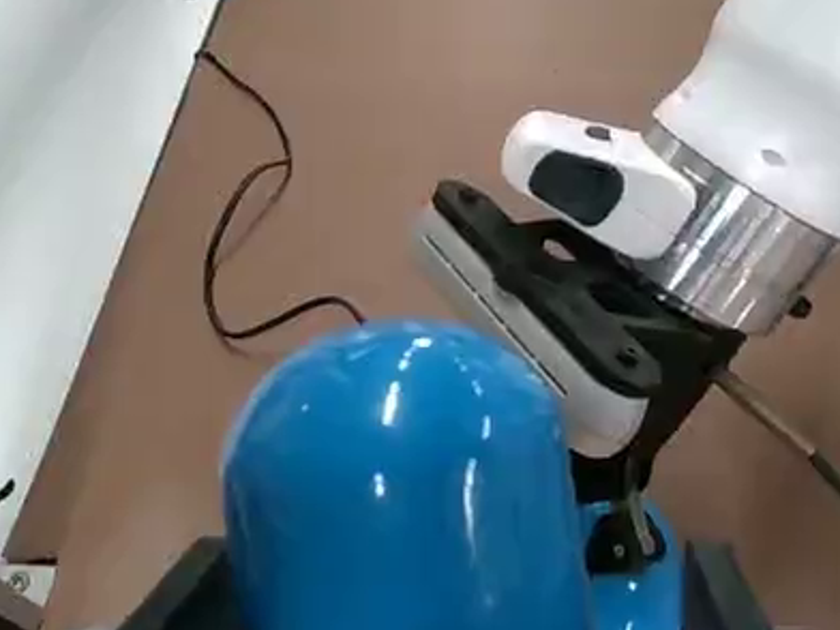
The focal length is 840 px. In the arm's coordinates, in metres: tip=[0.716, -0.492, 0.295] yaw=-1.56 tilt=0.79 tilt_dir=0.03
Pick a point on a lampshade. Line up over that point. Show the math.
Lampshade: pixel (401, 556)
Spot straight below the gripper: (465, 557)
Offset right in the picture: about -0.006 m
Offset up in the picture: about -0.012 m
Picture right, in the arm's axes = (cos(yaw), sin(yaw)) = (cos(-1.56), sin(-1.56)) = (0.011, -1.000)
Picture up, in the arm's axes = (-sin(yaw), cos(yaw)) = (1.000, 0.011)
Move = offset right * picture right + offset up * picture up = -0.006 * (0.011, -1.000) + (-0.012) * (1.000, 0.011) = (-0.012, 0.006) m
Target = tip + move = (0.716, -0.492) + (-0.012, 0.006) = (0.704, -0.486) m
Distance to move = sqrt((-0.012)^2 + 0.006^2) = 0.013 m
Lined up before moving (within 0.02 m)? 0.013 < 0.02, so yes
